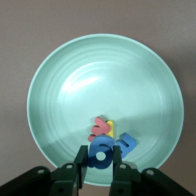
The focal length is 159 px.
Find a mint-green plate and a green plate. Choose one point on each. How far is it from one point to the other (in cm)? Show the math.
Mint-green plate: pixel (105, 108), depth ≈ 22.2 cm
Green plate: pixel (51, 73), depth ≈ 21.0 cm
Offset in the image plane ≈ 8.5 cm
Depth offset = 22.2 - 21.0 = 1.2 cm
Straight-line distance = √(offset in the image plane² + depth offset²) = √(8.5² + 1.2²) = 8.6 cm
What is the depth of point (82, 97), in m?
0.222
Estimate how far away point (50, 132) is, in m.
0.228
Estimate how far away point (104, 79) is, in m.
0.215
